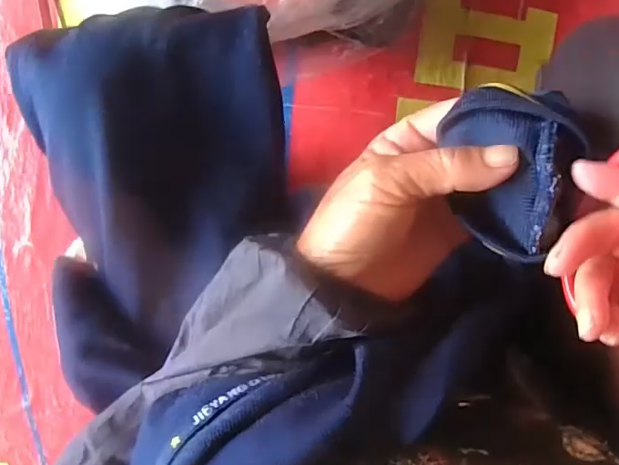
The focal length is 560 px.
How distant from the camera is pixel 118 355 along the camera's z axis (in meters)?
0.327

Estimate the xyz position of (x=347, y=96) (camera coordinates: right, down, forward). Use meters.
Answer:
(0.045, -0.180, 0.724)

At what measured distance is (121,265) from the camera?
328 mm

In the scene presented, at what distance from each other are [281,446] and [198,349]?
0.073 metres

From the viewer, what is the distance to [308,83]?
2.399 feet

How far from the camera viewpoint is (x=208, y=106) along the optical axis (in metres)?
0.321

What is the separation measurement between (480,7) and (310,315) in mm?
595

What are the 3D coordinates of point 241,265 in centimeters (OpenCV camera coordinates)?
(-3.2, 1.5, 26.4)

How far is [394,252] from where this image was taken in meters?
0.247

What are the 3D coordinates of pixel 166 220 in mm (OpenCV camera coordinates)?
(-86, -9, 327)

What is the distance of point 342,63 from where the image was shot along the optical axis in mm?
712

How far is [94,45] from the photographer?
0.321 meters

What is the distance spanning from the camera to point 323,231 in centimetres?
24.7

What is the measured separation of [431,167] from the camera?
0.229 metres
